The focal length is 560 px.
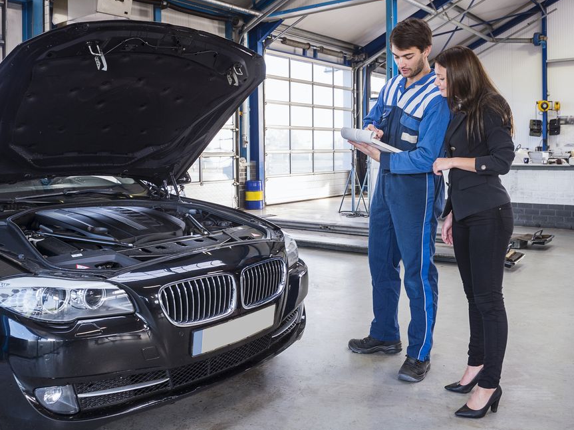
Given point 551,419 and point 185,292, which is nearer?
point 185,292

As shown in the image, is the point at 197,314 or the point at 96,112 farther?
the point at 96,112

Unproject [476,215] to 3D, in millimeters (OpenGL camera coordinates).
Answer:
(682, -2, -2070)

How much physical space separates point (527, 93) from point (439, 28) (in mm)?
3605

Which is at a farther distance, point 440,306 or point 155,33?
point 440,306

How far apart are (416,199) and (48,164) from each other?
158 centimetres

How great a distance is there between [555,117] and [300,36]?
6.84 m

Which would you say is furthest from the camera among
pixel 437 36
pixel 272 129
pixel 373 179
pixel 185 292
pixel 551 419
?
pixel 437 36

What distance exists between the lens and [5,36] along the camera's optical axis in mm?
6921

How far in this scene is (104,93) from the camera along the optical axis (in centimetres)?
221

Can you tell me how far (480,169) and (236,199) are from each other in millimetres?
8835

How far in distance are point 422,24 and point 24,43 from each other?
5.28ft

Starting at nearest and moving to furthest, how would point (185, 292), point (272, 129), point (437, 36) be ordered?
1. point (185, 292)
2. point (272, 129)
3. point (437, 36)

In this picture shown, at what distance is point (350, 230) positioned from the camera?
6.78 meters

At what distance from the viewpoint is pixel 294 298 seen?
2.21 metres

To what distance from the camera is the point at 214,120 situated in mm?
2691

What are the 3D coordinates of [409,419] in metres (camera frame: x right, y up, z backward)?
(0.45, -0.76, -2.13)

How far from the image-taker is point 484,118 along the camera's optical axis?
2.08 meters

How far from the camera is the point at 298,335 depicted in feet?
7.50

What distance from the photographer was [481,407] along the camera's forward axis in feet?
7.00

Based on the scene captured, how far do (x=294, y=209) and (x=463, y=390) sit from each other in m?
8.22

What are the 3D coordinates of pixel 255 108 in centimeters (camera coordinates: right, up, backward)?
(-62, 208, -1088)

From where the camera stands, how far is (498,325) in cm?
208
